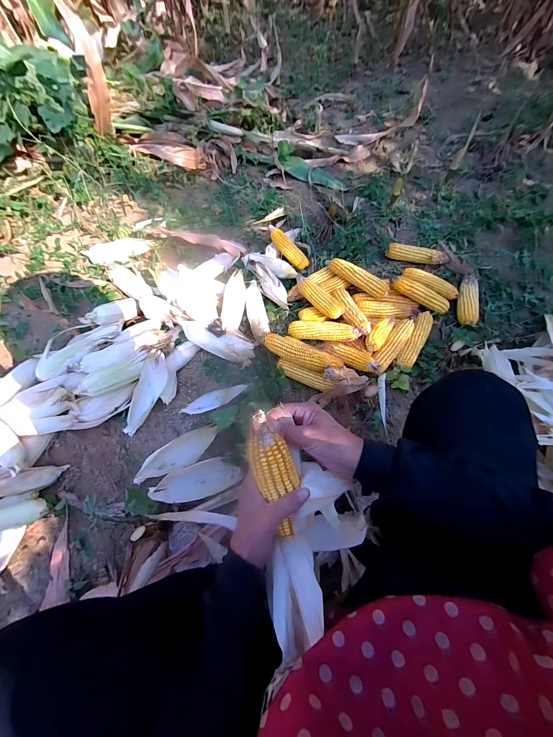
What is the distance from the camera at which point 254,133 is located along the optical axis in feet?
4.041

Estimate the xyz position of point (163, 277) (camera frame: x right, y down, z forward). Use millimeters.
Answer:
(-352, -285, 858)

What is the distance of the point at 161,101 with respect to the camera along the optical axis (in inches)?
45.02

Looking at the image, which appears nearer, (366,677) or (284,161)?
(366,677)

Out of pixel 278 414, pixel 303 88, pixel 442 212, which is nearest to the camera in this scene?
pixel 278 414

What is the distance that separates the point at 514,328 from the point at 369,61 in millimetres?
1889

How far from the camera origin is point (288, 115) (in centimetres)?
138.2

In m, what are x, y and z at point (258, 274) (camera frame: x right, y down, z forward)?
(-0.058, -0.307, 0.902)

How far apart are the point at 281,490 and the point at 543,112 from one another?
2.087 m

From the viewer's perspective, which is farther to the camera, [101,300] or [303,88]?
[303,88]

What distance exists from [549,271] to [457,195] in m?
0.442

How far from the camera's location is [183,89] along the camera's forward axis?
1105 millimetres

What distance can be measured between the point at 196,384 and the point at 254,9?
2313mm

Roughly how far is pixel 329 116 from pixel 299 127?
292mm

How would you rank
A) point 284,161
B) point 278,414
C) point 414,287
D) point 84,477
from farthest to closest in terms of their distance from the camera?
1. point 284,161
2. point 414,287
3. point 84,477
4. point 278,414

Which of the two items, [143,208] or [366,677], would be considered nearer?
[366,677]

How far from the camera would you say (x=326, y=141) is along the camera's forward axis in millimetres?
1183

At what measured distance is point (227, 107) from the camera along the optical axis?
1.156 metres

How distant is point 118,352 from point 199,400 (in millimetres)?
260

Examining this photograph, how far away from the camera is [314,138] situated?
46.70 inches

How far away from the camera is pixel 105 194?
1.180 meters

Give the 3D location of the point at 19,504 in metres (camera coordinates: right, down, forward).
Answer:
(-0.554, 0.293, 0.593)

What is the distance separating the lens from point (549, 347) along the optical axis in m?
0.732
